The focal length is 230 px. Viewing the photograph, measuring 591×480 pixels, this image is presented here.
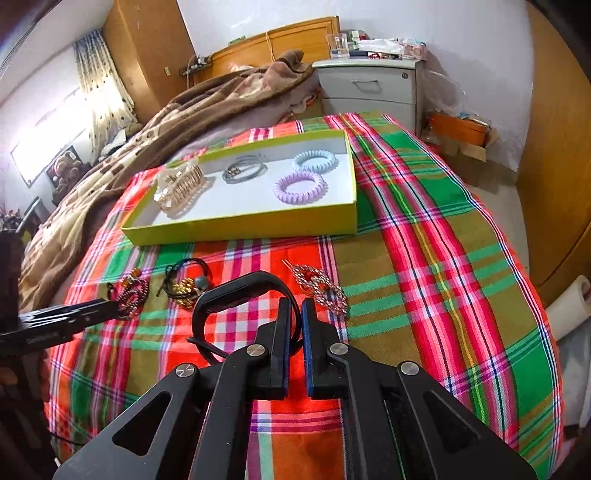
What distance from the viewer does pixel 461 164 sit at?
0.817m

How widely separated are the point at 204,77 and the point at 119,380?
85.90 inches

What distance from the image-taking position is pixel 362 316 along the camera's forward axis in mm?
141

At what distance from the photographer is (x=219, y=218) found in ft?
0.611

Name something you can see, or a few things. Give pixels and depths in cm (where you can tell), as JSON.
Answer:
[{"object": "blue coil tie", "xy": [314, 160]}, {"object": "black band", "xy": [236, 291]}, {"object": "rhinestone hair clip", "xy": [325, 288], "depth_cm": 15.5}, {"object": "grey nightstand", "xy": [369, 88], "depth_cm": 65.6}, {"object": "plaid cloth", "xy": [424, 258], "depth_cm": 15.4}, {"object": "yellow-green box", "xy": [243, 225], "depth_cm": 19.0}]

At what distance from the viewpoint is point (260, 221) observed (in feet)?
0.603

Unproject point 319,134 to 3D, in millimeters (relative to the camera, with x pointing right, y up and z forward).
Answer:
(32, 143, 262)

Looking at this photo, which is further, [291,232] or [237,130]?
[237,130]

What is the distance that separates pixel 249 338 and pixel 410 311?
0.368 feet

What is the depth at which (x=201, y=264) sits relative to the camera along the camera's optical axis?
197 mm

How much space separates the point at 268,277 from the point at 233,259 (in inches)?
3.28

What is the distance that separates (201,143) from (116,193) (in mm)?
280

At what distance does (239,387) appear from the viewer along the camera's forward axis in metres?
0.059

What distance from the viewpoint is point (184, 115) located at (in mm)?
899

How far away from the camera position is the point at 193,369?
0.063 metres

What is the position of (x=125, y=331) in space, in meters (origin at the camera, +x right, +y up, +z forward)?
(-0.168, -0.083, 0.169)

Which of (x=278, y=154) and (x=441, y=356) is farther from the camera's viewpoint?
(x=278, y=154)

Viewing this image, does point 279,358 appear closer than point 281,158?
Yes
